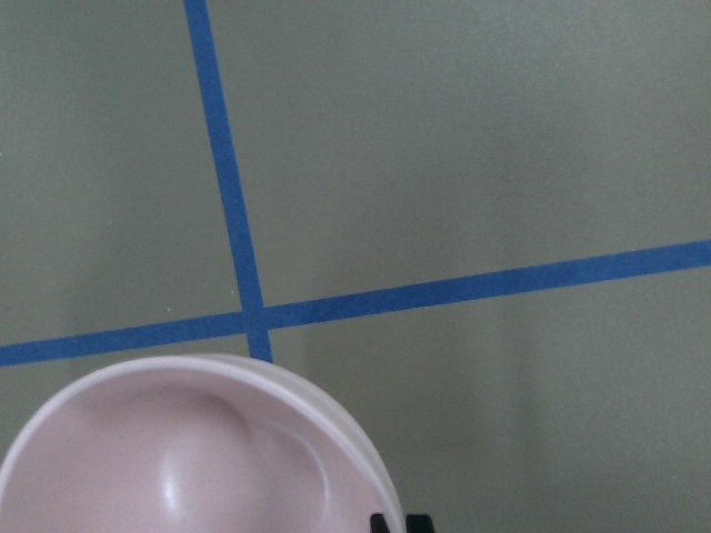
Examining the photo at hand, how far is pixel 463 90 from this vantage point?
0.207 metres

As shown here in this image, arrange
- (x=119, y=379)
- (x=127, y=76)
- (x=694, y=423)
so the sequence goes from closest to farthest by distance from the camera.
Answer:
(x=119, y=379) → (x=694, y=423) → (x=127, y=76)

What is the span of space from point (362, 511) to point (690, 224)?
0.163 m

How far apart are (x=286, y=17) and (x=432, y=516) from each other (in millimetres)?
221

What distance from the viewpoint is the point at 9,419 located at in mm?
245

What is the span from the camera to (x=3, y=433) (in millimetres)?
246

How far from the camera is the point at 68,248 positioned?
236 millimetres

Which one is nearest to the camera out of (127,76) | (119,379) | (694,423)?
(119,379)

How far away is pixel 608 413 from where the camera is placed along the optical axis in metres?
0.205

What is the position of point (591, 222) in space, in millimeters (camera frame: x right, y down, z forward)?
(93, -17, 202)

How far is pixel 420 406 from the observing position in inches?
8.51

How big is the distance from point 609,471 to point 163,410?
0.175m

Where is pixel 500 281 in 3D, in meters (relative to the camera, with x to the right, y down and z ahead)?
(0.059, 0.007, 0.208)

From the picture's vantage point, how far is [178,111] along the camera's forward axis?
22.5 centimetres

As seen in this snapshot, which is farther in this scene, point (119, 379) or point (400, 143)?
point (400, 143)

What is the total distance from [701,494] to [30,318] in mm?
300

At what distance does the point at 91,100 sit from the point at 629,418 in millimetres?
267

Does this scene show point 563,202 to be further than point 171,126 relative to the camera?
No

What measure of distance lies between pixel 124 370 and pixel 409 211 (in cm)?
12.3

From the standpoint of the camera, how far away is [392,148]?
0.697ft

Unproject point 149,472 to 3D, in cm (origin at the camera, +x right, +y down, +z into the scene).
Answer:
(-7.5, 7.5, 18.6)

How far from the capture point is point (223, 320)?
227mm

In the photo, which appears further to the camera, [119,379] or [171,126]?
[171,126]
